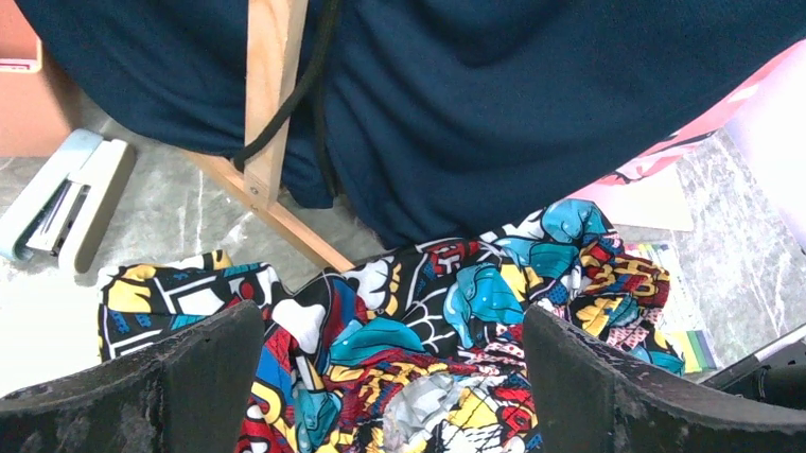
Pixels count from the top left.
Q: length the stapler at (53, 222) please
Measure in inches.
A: 3.6
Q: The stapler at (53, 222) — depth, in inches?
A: 11.9
